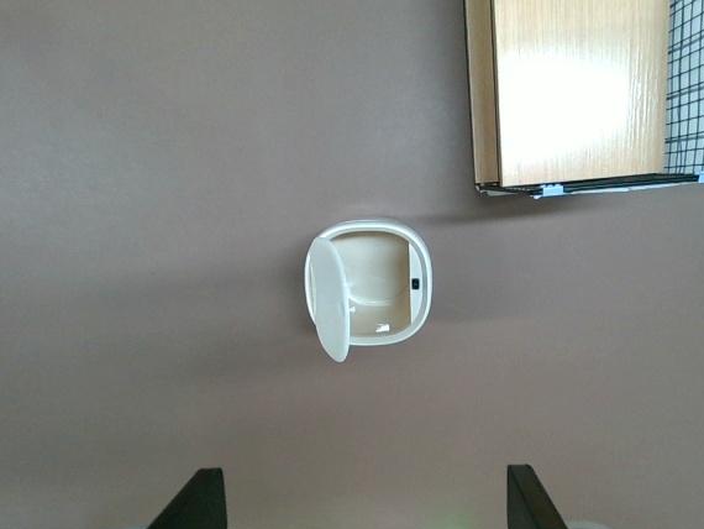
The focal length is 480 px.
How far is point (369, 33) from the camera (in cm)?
56.4
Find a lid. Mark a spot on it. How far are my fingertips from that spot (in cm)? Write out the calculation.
Where the fingertips would meet: pixel (370, 461), depth ~ 15.5 cm
Lid: pixel (330, 289), depth ~ 48.9 cm
Ahead = object depth - fingertip depth = 48.9 - 15.5 = 33.4 cm
Right of the fingertips ~ -6.2 cm
Down from the fingertips ~ -6.1 cm
Total distance = sqrt(ahead**2 + right**2 + down**2) = sqrt(33.4**2 + (-6.2)**2 + (-6.1)**2) = 34.5 cm
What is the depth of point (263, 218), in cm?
61.2
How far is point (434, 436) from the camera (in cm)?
68.9
